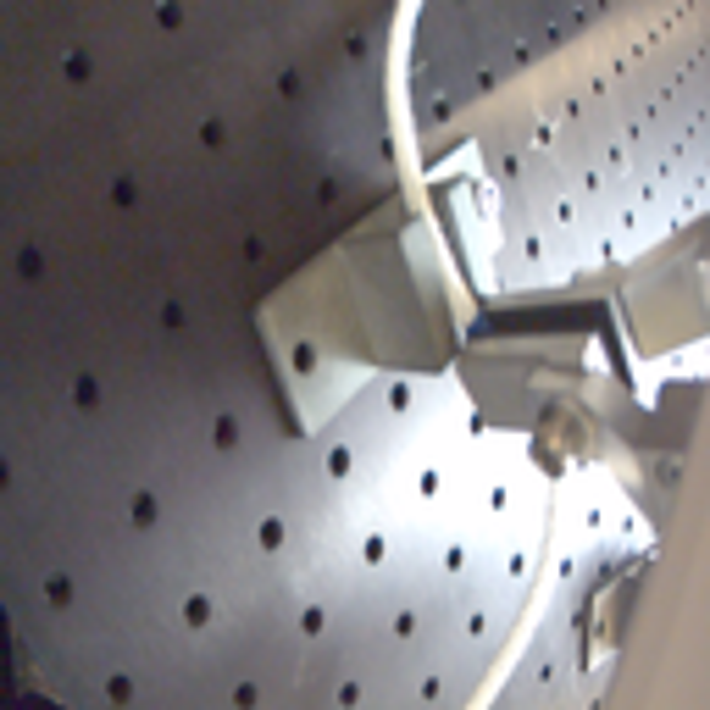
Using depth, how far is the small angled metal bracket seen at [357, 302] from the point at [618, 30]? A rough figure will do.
185 mm
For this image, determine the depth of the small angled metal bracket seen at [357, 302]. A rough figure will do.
155 mm
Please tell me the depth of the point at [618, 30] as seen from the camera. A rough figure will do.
243 mm
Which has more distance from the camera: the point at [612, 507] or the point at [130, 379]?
The point at [612, 507]
